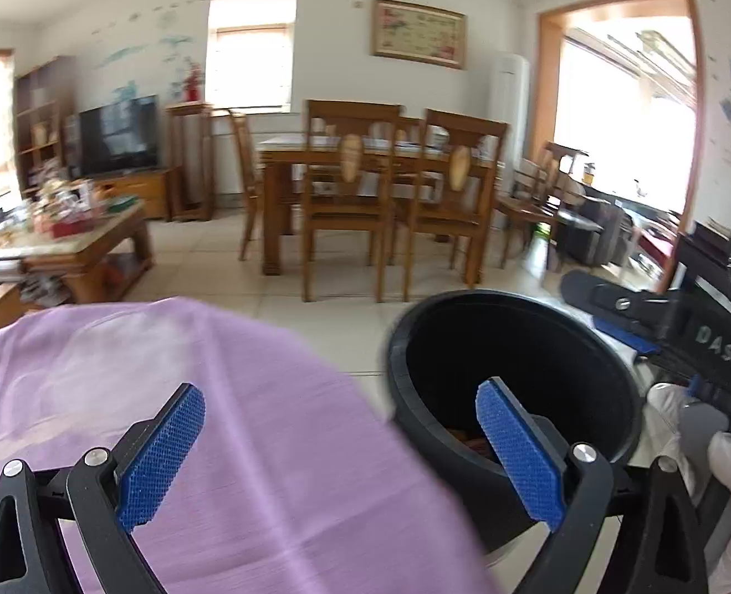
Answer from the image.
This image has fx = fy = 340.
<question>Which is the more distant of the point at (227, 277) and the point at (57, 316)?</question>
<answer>the point at (227, 277)</answer>
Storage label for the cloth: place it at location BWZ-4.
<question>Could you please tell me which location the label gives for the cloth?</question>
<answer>BWZ-4</answer>
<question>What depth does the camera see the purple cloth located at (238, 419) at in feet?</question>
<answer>0.8 feet</answer>
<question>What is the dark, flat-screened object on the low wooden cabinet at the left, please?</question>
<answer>A television</answer>
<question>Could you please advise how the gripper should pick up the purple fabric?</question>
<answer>Pinch a fold and lift gently</answer>
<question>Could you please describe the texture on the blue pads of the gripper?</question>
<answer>A fine, bumpy grid-like texture</answer>
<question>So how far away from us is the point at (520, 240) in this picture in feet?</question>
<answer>9.9 feet</answer>
